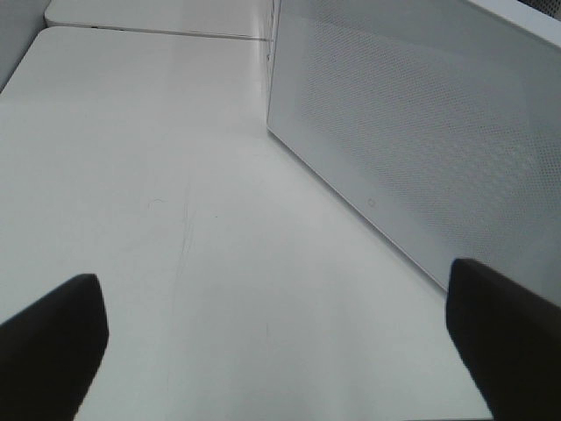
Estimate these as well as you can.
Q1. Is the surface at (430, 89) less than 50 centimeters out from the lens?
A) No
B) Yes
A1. B) Yes

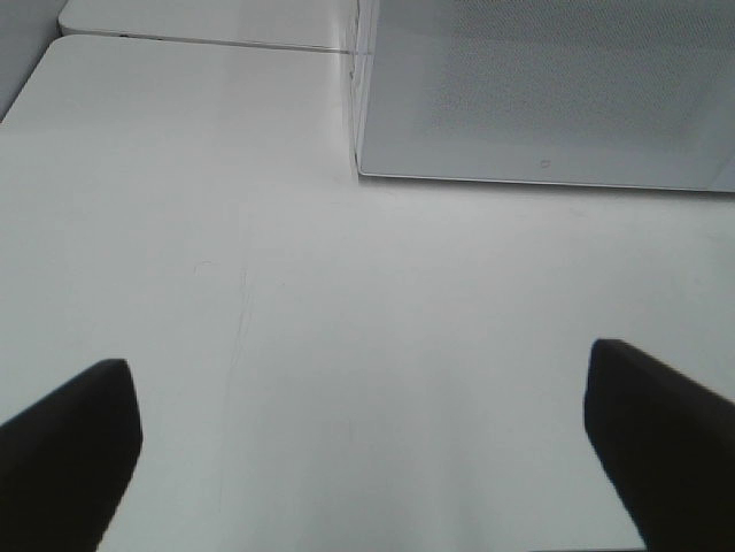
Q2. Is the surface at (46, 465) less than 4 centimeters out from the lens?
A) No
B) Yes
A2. A) No

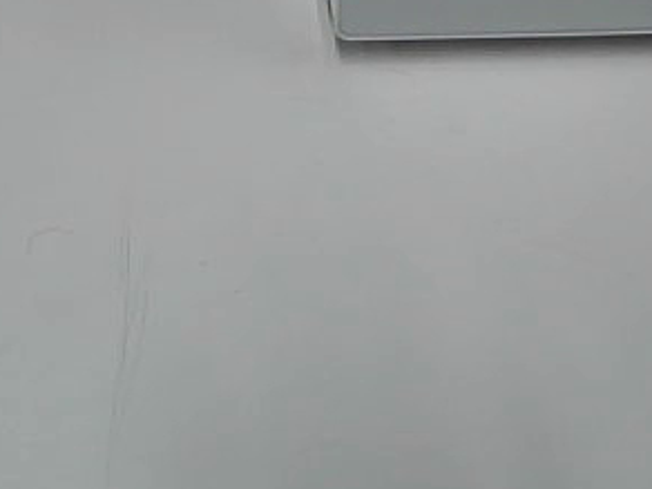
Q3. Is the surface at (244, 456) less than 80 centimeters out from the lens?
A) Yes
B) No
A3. A) Yes

